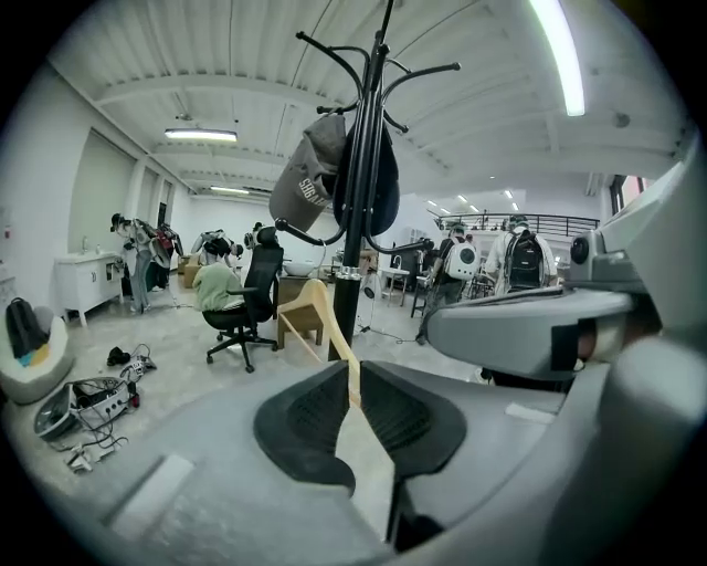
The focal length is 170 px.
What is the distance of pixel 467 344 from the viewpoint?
6.9cm

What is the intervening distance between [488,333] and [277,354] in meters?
1.797

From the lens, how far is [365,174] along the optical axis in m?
0.289

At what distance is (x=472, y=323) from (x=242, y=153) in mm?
4431

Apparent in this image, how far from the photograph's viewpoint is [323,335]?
6.540 feet

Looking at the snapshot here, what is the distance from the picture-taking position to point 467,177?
269.3cm

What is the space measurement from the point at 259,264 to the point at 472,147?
3.371 m

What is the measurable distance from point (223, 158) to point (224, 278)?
3.384 metres

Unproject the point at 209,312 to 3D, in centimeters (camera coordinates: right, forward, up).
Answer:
(-120.3, 112.8, -26.2)

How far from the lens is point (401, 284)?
4.092 metres

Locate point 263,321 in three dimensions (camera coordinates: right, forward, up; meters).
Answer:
(-0.809, 1.375, -0.362)

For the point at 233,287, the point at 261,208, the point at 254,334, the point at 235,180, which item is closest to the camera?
the point at 233,287

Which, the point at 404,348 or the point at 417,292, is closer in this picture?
the point at 404,348

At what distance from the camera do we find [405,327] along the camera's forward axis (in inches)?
102.02

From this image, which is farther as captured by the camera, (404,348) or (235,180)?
(235,180)

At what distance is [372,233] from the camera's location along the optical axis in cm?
35.0

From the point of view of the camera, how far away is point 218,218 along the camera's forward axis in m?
4.140

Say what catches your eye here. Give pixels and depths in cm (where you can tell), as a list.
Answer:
- hanger (317, 295)
- coat stand (361, 210): 30.4 cm
